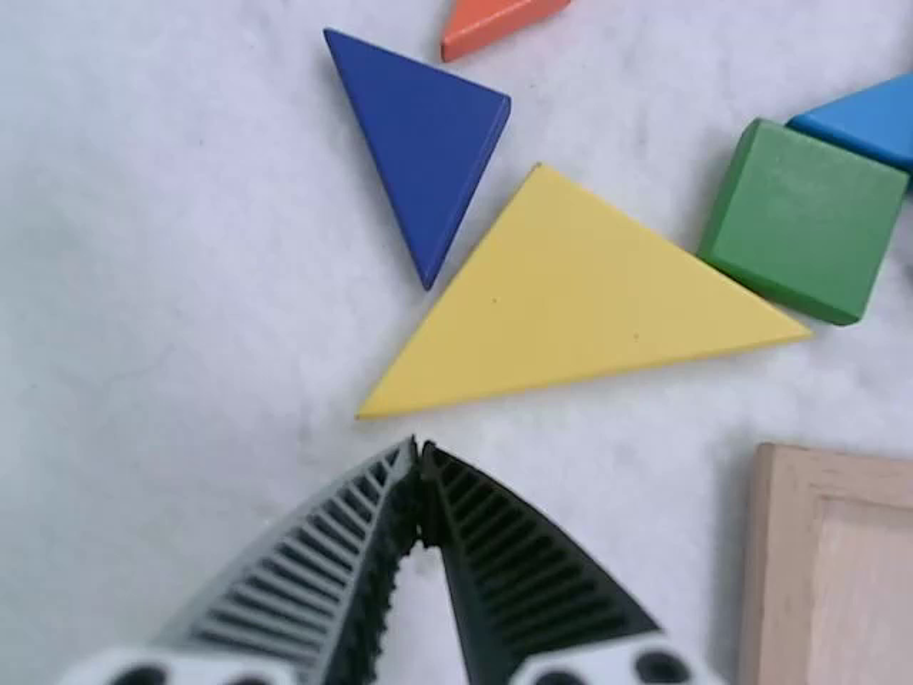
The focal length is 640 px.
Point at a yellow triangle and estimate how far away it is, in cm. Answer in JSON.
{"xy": [578, 300], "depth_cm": 13.3}
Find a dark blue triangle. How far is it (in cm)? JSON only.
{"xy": [421, 132], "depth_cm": 13.8}
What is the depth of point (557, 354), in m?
0.132
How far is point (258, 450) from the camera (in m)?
0.140
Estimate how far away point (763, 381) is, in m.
0.134
